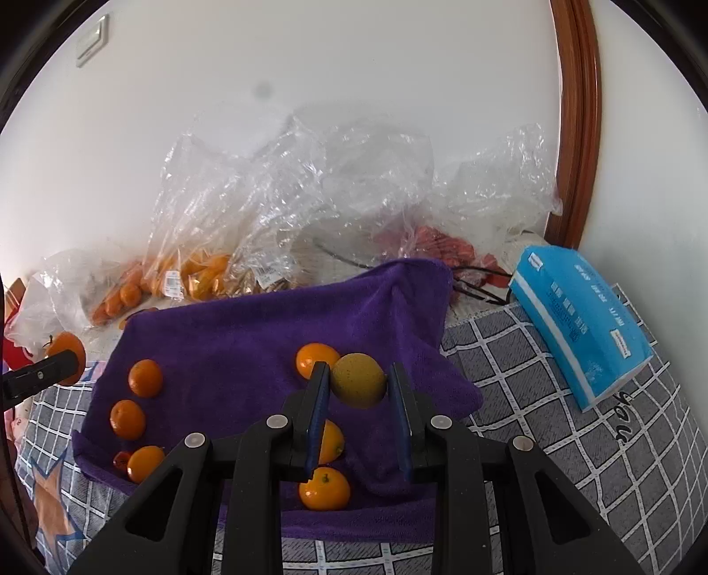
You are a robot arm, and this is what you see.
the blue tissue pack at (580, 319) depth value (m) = 0.163
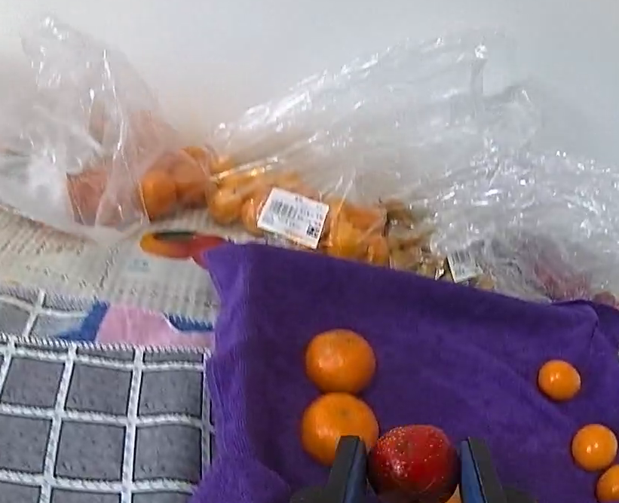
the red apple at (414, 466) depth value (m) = 0.104
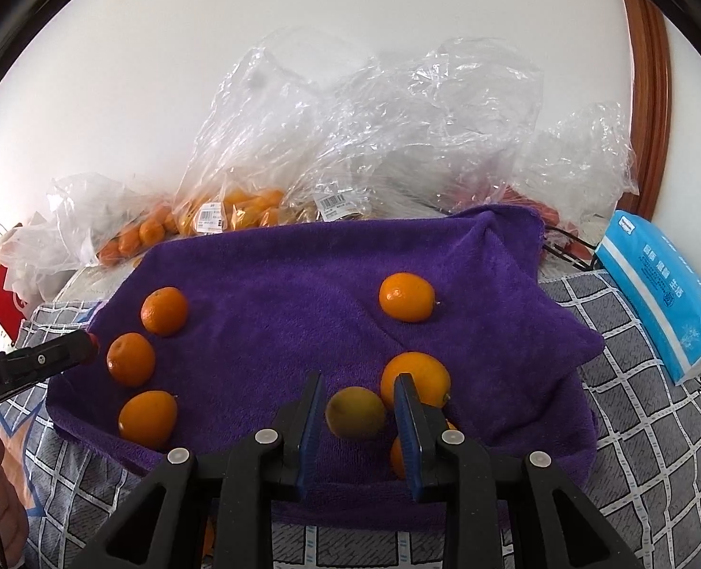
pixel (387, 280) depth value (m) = 0.192
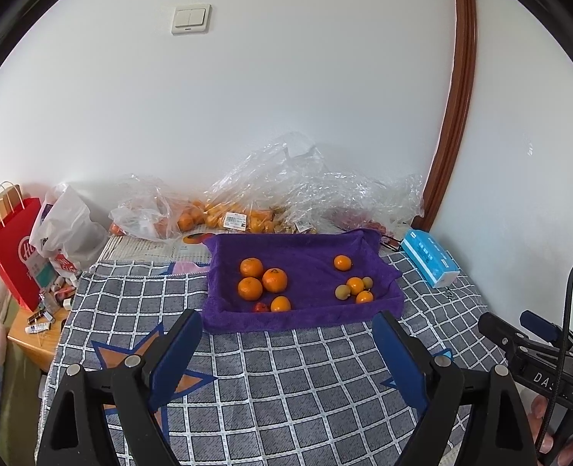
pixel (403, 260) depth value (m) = 0.523
